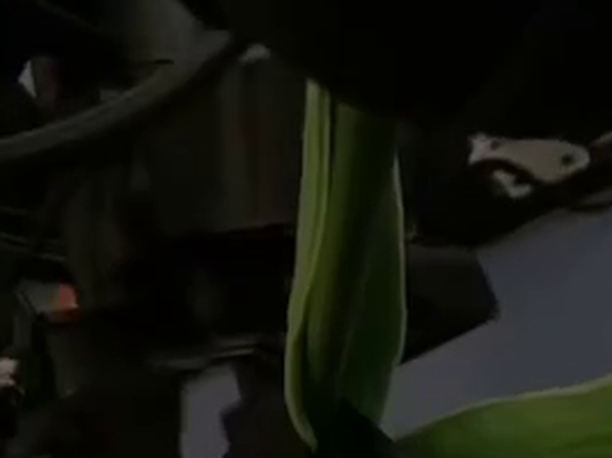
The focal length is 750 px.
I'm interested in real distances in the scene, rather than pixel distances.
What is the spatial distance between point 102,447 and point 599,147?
16.23 inches

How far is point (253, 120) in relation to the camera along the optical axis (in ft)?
0.53

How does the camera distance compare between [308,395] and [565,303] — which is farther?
[565,303]

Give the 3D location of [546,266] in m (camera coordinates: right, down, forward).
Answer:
(0.139, 0.023, 0.449)

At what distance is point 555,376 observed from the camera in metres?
0.38

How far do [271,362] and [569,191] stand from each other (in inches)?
13.34

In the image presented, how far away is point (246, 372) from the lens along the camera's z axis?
199 millimetres

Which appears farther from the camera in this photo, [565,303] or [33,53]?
[565,303]

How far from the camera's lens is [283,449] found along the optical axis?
8.3 centimetres

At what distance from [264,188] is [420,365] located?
29.1 centimetres

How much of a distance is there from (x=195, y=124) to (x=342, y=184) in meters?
0.09

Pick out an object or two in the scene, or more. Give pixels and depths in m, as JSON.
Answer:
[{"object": "green stem", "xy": [344, 296], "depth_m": 0.092}]

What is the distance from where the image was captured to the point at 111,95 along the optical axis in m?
0.20

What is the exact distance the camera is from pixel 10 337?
0.17 meters

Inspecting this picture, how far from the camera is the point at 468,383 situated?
15.98 inches

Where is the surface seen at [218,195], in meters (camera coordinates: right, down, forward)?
(-0.020, -0.007, 0.167)

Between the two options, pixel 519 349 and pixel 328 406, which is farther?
pixel 519 349

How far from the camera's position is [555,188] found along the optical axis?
48.4 cm
